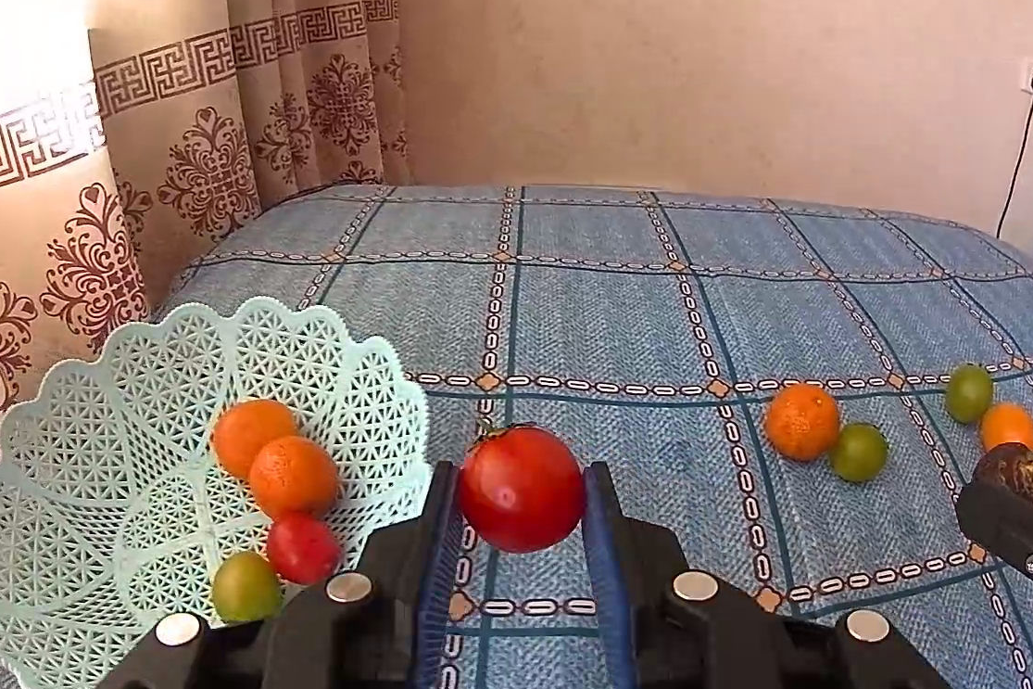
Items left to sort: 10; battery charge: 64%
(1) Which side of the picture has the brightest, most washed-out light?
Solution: The upper left
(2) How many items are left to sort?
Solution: There are 10 items left to sort.
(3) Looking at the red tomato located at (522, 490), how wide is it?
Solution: 2.6 cm wide.
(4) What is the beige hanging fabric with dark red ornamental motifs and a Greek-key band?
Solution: It is a curtain.
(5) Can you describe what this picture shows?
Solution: A black gripper holds a red tomato above a blue checked bedspread, with a pale green basket of fruit on the left, more fruit on the right, and a patterned curtain behind.
